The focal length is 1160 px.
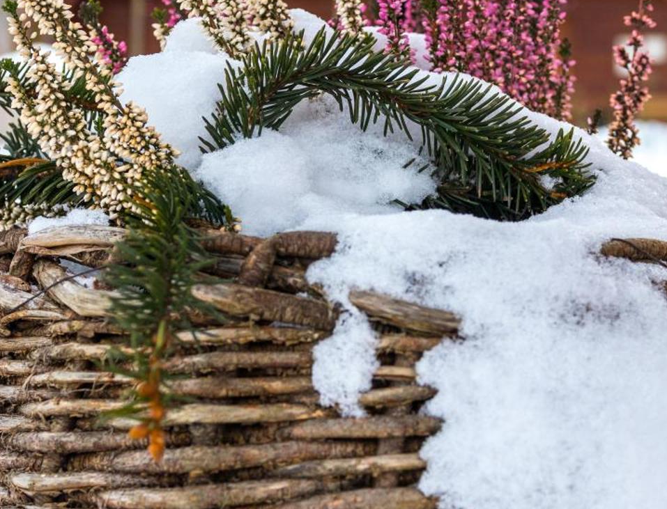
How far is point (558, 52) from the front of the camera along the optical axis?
4.41 feet

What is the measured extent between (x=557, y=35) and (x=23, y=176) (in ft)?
2.25

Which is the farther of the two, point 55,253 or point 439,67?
point 439,67

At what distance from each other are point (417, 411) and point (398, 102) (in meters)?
0.26

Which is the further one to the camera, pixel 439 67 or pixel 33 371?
pixel 439 67

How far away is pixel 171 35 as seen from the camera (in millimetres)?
1083

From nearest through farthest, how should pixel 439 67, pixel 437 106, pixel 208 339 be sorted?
pixel 208 339
pixel 437 106
pixel 439 67

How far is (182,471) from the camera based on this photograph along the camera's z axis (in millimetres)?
807

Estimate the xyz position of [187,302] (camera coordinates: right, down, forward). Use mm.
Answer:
(-96, 32, 762)

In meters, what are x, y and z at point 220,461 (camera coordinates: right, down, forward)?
(-0.08, 0.14, 0.80)

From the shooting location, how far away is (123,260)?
0.81 meters

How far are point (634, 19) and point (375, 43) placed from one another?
417 millimetres

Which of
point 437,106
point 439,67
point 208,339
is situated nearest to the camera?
point 208,339

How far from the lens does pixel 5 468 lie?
2.89 ft

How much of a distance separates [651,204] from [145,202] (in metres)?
0.47

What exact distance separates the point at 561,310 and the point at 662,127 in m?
10.8

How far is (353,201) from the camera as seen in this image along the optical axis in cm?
95

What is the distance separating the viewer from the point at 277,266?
2.70ft

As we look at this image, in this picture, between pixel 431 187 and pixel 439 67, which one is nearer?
pixel 431 187

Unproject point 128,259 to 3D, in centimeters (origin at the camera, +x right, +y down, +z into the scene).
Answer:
(-14, 0, 80)

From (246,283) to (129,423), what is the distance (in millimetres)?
134

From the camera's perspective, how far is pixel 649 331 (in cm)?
85

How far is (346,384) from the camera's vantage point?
80 cm
